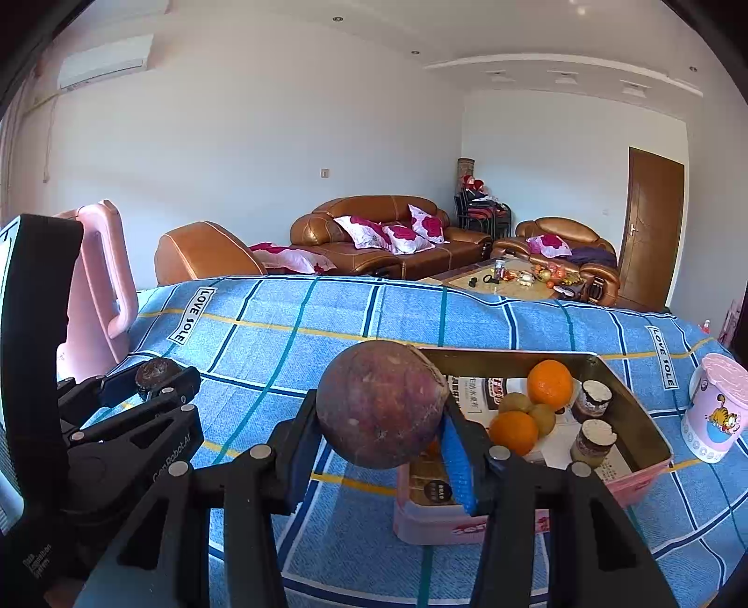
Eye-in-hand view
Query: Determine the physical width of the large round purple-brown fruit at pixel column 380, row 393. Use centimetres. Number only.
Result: 4.5
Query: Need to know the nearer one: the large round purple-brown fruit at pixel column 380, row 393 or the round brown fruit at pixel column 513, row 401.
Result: large round purple-brown fruit
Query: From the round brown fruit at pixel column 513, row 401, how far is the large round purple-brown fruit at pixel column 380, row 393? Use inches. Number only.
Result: 6.5
